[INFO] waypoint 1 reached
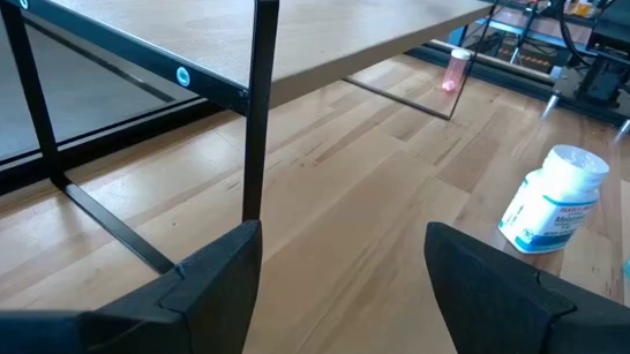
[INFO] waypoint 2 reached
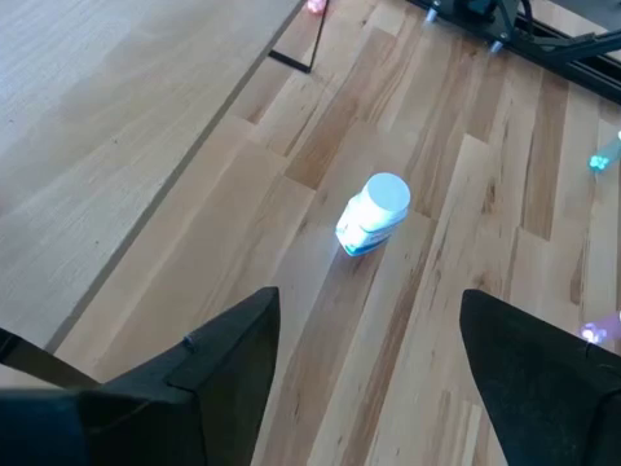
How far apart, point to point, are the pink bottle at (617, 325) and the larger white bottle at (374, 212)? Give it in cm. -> 25.9 cm
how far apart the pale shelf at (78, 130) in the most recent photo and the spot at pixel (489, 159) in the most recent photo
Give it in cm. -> 43.1 cm
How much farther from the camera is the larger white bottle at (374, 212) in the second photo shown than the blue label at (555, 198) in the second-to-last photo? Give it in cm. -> 7.3 cm
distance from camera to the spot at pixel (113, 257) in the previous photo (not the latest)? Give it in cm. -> 24.4 cm
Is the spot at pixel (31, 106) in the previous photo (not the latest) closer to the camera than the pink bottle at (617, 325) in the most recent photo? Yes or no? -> yes
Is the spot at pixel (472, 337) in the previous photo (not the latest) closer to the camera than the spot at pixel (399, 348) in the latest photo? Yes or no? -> yes
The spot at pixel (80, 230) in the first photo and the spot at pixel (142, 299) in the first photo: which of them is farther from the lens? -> the spot at pixel (80, 230) in the first photo
